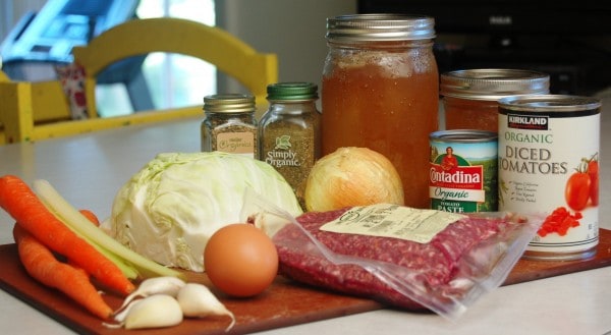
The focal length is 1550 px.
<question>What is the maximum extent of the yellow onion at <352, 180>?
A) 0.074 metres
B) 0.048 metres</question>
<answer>A</answer>
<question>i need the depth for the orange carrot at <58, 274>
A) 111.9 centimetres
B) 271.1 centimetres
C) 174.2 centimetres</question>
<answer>A</answer>
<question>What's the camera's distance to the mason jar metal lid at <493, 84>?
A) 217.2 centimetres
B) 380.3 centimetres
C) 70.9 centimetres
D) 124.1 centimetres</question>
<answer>D</answer>
